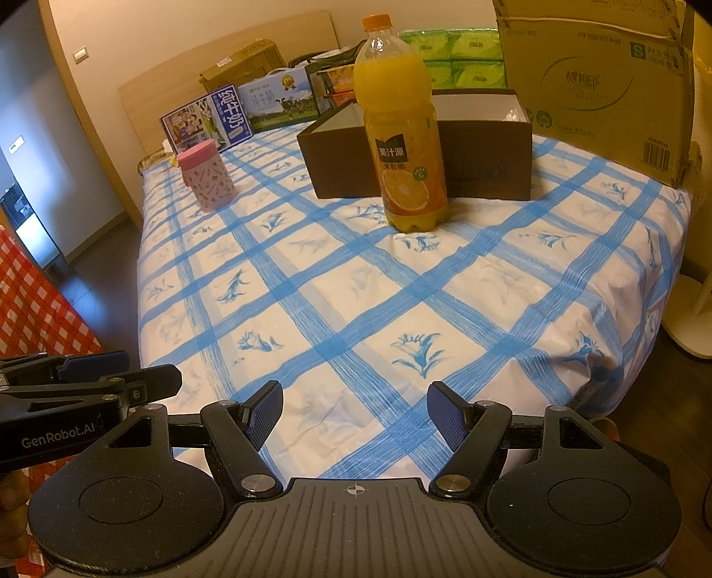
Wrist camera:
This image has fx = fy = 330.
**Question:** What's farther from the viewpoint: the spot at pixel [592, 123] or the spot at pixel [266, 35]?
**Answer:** The spot at pixel [266, 35].

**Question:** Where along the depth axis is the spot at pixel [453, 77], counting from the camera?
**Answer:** 62.4 cm.

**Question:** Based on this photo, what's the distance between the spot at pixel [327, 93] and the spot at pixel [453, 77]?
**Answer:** 44.8 cm.

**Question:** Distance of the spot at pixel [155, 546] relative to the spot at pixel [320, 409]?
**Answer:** 23.5 cm.

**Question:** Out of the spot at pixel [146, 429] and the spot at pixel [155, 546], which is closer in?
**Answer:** The spot at pixel [155, 546].

